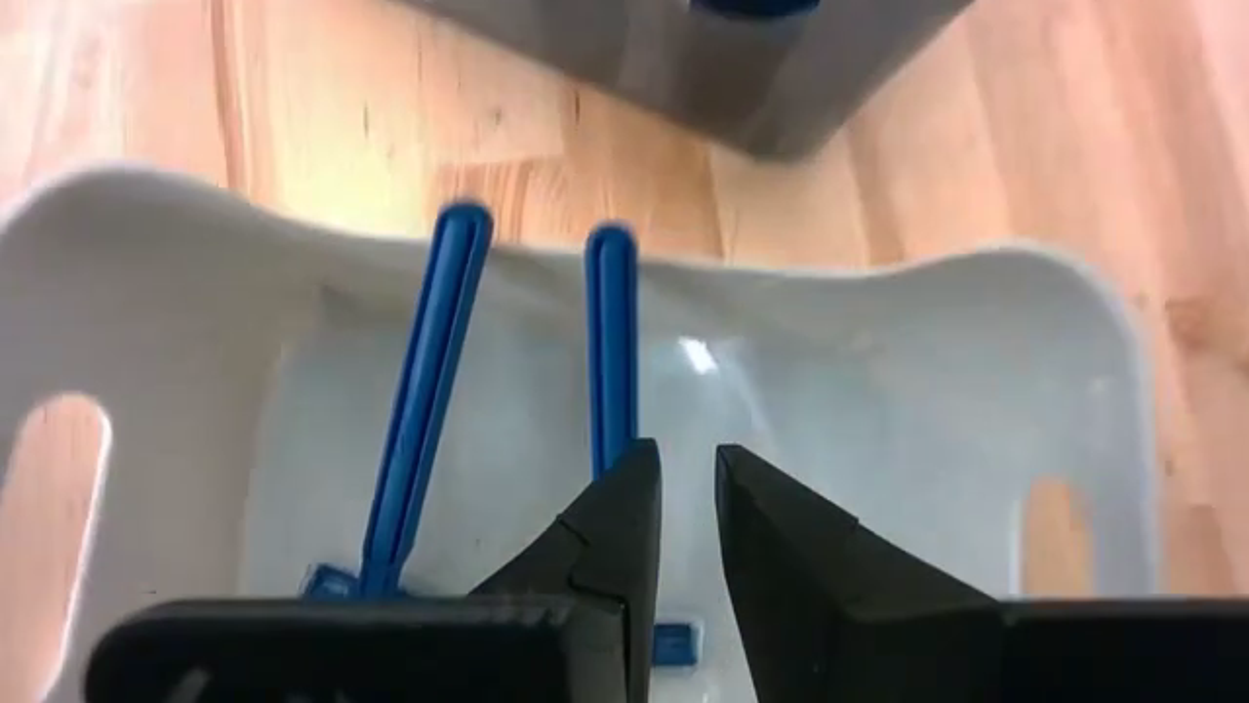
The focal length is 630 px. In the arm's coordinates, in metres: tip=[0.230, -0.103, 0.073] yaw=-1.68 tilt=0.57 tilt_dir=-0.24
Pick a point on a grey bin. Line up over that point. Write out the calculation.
Grey bin: at (762, 69)
Spot straight below the gripper: (648, 479)
Error right in the picture ≈ 0.023 m
Error up in the picture ≈ 0.093 m
Picture right, in the arm's axes = (cos(yaw), sin(yaw)) = (cos(-1.68), sin(-1.68)) = (-0.109, -0.994)
Picture up, in the arm's axes = (-sin(yaw), cos(yaw)) = (0.994, -0.109)
Move = error right * picture right + error up * picture up = 0.023 * (-0.109, -0.994) + 0.093 * (0.994, -0.109) = (0.090, -0.033) m
Goal = tip + move = (0.230, -0.103) + (0.090, -0.033) = (0.320, -0.136) m
Distance to move = sqrt(0.090^2 + (-0.033)^2) = 0.096 m
Lined up to begin with (within 0.02 m)? 0.096 >= 0.02, so no
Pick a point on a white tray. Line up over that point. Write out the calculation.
White tray: at (266, 362)
Spot straight below the gripper: (648, 479)
Error right in the picture ≈ -0.105 m
Error up in the picture ≈ 0.032 m
Picture right, in the arm's axes = (cos(yaw), sin(yaw)) = (cos(-1.68), sin(-1.68)) = (-0.109, -0.994)
Picture up, in the arm's axes = (-sin(yaw), cos(yaw)) = (0.994, -0.109)
Move = error right * picture right + error up * picture up = -0.105 * (-0.109, -0.994) + 0.032 * (0.994, -0.109) = (0.043, 0.101) m
Goal = tip + move = (0.230, -0.103) + (0.043, 0.101) = (0.273, -0.002) m
Distance to move = sqrt(0.043^2 + 0.101^2) = 0.110 m
Lined up to begin with (within 0.02 m)? 0.110 >= 0.02, so no
